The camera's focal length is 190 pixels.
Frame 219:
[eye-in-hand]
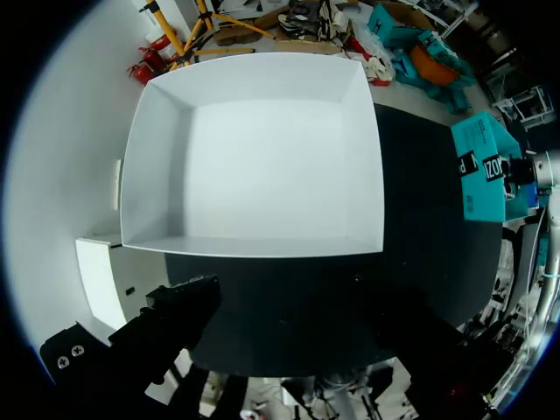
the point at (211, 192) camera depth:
0.343 meters.
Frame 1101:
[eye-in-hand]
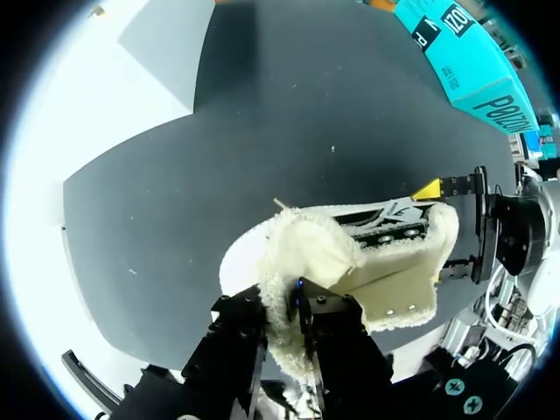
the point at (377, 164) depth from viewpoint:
0.182 meters.
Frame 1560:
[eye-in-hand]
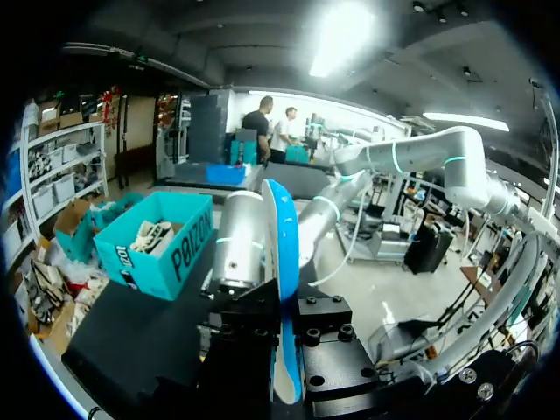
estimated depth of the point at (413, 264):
1.756 meters.
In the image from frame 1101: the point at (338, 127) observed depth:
0.178 meters.
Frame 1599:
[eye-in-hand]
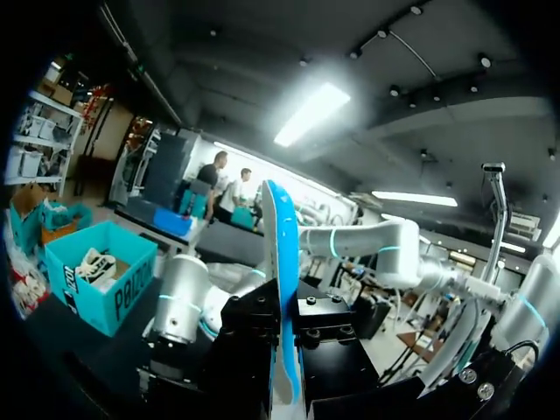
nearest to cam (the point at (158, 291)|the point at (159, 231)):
The point at (158, 291).
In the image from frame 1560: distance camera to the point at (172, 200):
0.697 meters.
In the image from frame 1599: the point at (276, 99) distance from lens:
2.774 meters.
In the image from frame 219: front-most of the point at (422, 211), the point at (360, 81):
The point at (360, 81).
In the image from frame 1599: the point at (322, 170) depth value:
4.811 meters.
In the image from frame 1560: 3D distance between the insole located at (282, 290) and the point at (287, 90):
4.752 meters.
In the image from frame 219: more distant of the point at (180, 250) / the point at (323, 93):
The point at (323, 93).
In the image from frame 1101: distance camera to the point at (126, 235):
0.179 meters.
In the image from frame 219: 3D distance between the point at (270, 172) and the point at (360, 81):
0.234 meters.
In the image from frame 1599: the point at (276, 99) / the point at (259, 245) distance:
2.459 meters.
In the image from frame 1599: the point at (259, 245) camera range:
2.166 meters.
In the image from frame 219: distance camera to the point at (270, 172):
0.343 meters.
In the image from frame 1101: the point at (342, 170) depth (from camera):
0.182 meters.
